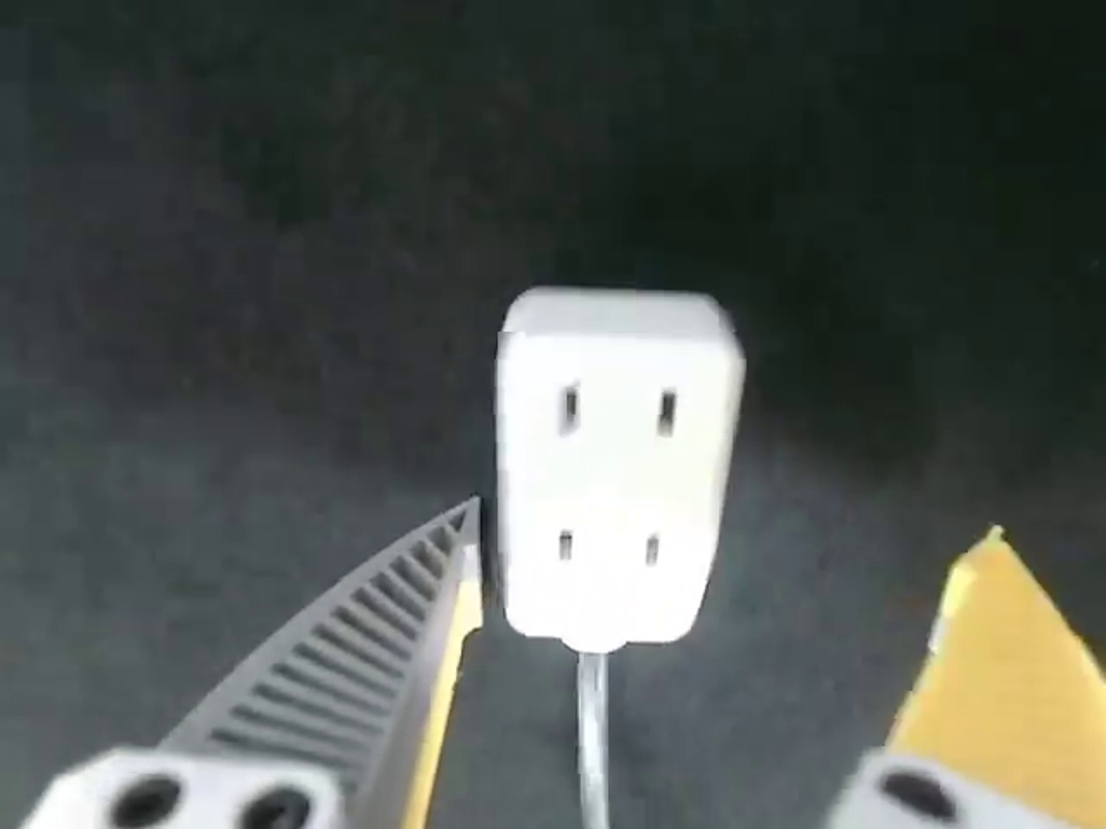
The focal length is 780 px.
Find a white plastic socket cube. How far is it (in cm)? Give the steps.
Position in the image: (616, 380)
Edge pixels: (498, 467), (726, 475)
Span in pixels = sqrt((726 - 498)^2 + (475 - 467)^2) = 228 px
Real span: about 3.5 cm
Distance = focal length * real span / span in pixels = 780 * 3.5 / 228 = 12.0 cm
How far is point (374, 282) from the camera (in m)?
0.132
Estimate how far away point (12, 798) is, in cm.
19.3
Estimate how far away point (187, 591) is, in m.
0.162
